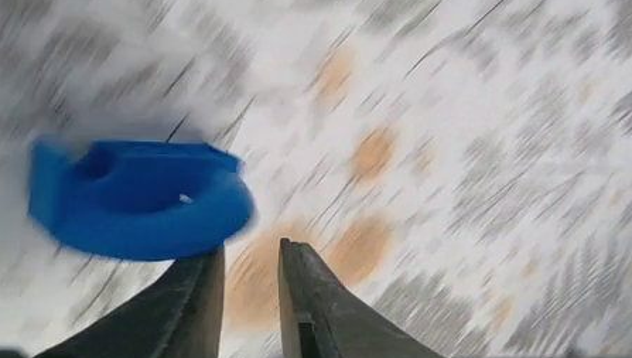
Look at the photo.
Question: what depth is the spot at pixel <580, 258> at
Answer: about 379 mm

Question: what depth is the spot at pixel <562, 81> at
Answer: about 282 mm

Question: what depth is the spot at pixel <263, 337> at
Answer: about 209 mm

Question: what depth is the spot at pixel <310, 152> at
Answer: about 191 mm

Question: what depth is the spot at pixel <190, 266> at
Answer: about 118 mm

